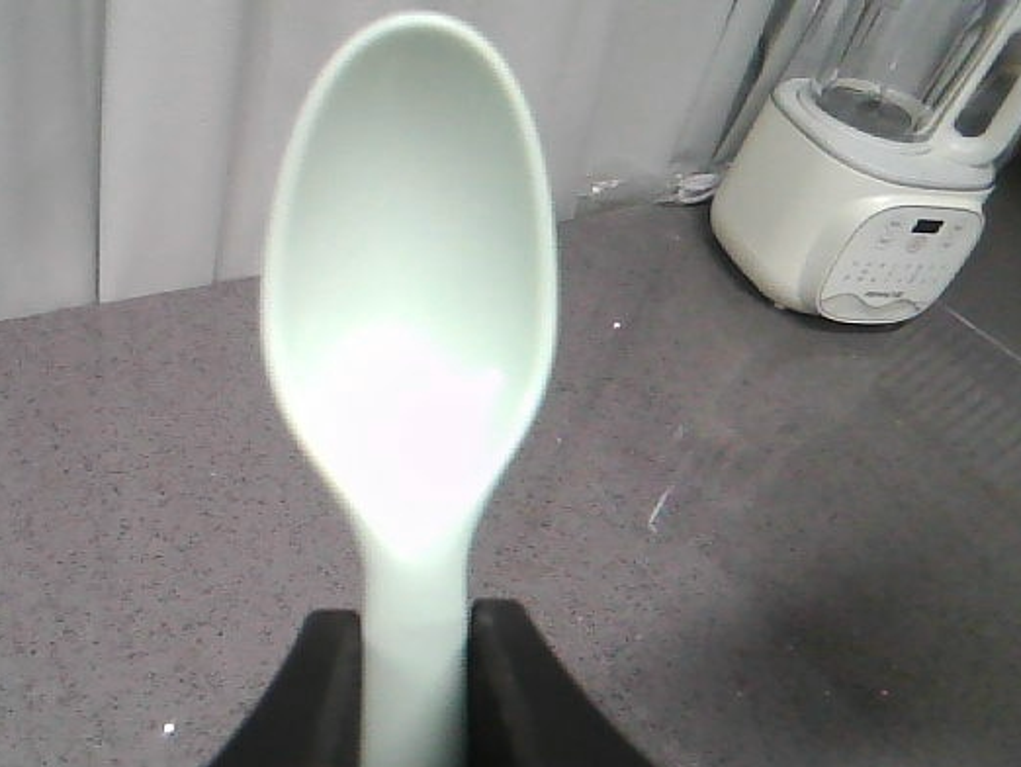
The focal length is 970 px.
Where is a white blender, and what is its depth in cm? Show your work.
Pixel: (857, 184)
Endpoints: (777, 87), (990, 186)
Apparent span = √((990 - 777)² + (186 - 87)²) = 235 px
Actual span ≈ 21.2 cm
Depth = focal length · actual span / apparent span = 970 · 21.2 / 235 = 87.5 cm
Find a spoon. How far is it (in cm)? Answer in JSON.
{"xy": [411, 249], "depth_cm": 14.8}
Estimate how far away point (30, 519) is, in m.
0.61
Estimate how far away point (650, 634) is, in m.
0.64
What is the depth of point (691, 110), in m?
1.04
